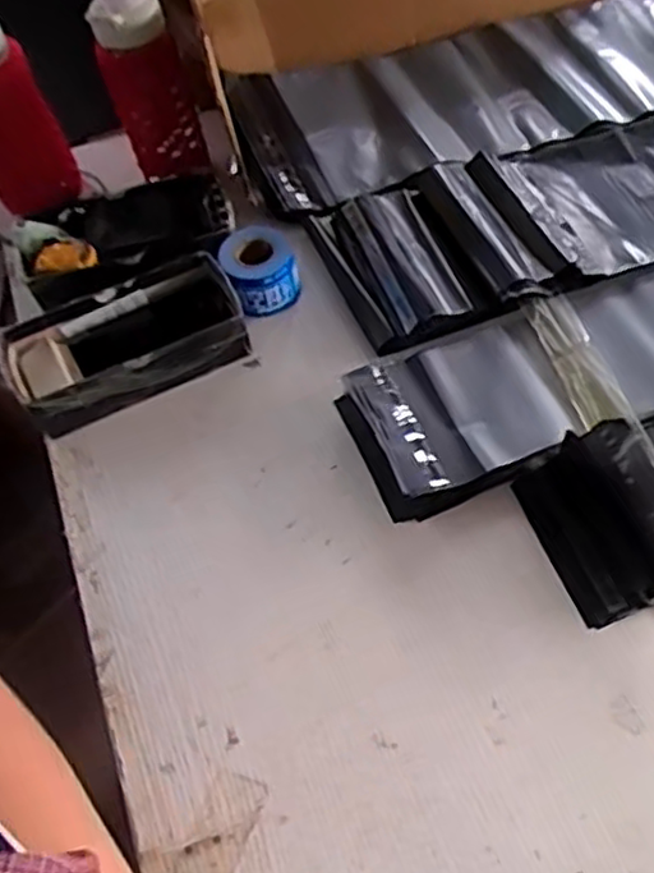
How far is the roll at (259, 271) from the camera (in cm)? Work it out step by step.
Edges: (241, 228), (283, 310)
Physical size ≈ 9.8 cm
Size in pixels = √((283 - 241)² + (310 - 228)²) = 92 px
Focal length ≈ 800 px
Depth = focal length · physical size / size in pixels = 800 · 9.8 / 92 = 85.2 cm
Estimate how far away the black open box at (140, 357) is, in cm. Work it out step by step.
Edges: (13, 390), (235, 295)
Physical size ≈ 24.1 cm
Size in pixels = √((235 - 13)² + (390 - 295)²) = 241 px
Depth = focal length · physical size / size in pixels = 800 · 24.1 / 241 = 80.0 cm
